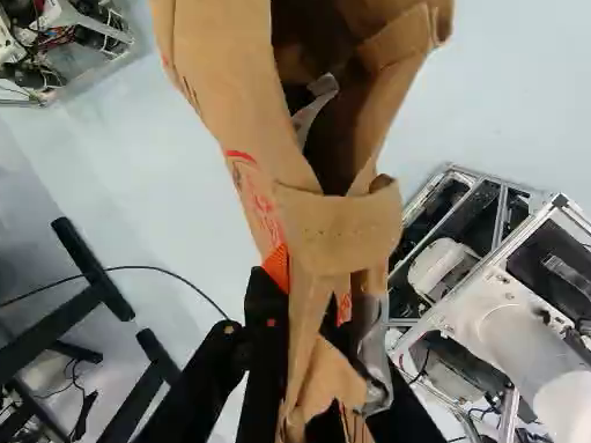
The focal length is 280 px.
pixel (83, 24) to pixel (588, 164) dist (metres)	1.735
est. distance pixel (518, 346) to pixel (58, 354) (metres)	2.084
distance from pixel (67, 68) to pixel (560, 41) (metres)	1.761
